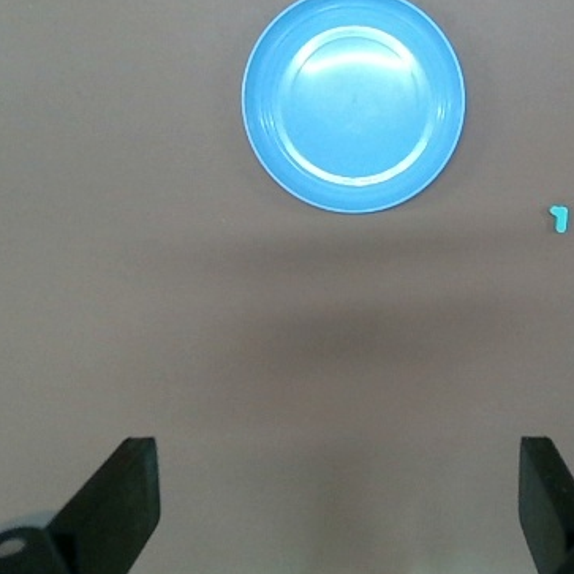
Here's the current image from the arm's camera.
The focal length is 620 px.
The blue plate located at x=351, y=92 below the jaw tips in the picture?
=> No
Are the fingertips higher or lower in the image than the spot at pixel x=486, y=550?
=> Higher
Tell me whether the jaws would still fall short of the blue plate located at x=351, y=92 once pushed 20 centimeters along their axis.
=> Yes
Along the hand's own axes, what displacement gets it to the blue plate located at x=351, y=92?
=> 1.6 centimeters left, then 14.2 centimeters up, then 40.8 centimeters forward
